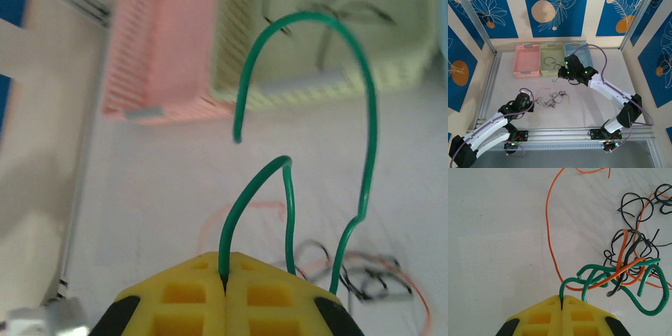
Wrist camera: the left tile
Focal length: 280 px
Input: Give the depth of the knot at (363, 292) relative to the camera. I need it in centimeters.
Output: 27.0
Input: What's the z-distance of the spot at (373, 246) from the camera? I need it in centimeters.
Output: 27.2
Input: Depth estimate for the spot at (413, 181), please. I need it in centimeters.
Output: 26.1
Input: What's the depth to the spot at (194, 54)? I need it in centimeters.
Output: 44.6
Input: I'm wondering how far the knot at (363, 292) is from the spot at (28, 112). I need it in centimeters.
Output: 68.1
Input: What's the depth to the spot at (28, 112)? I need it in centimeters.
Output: 58.4
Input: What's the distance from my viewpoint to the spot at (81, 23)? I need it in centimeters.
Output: 66.8
